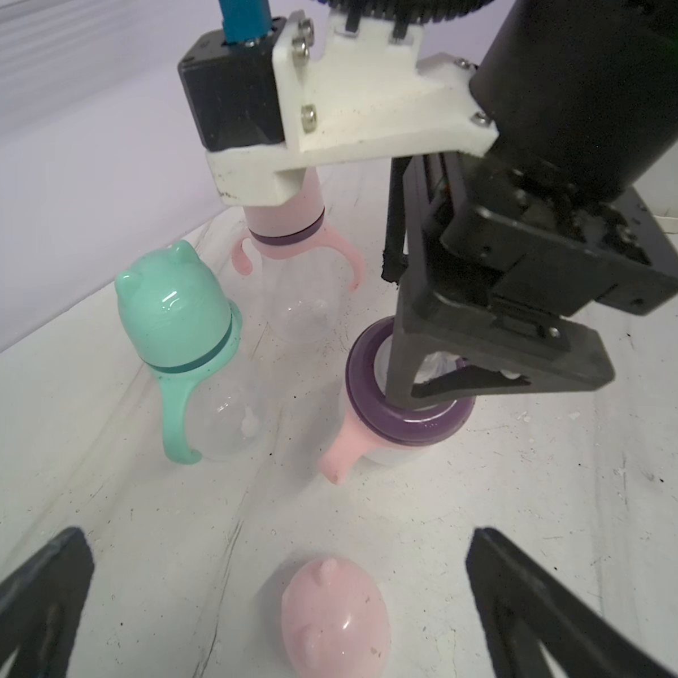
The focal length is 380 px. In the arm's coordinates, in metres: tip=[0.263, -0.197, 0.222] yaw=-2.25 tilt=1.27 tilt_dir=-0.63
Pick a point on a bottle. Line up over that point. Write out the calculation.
Bottle: pixel (179, 316)
Where the gripper would land: (338, 657)
Offset right in the picture ≈ -0.069 m
Offset up in the picture ≈ 0.135 m
Picture right, in the arm's axes = (cos(yaw), sin(yaw)) = (cos(-2.25), sin(-2.25)) = (-0.628, -0.778)
Picture up, in the arm's axes = (-sin(yaw), cos(yaw)) = (0.778, -0.628)
Move = offset right * picture right + offset up * picture up = -0.069 * (-0.628, -0.778) + 0.135 * (0.778, -0.628) = (0.148, -0.031) m
Target = tip + move = (0.263, -0.197) + (0.148, -0.031) = (0.411, -0.228) m
Length of the move = sqrt(0.148^2 + (-0.031)^2) = 0.151 m
Lined up before the move (within 0.02 m)? 0.151 >= 0.02, so no
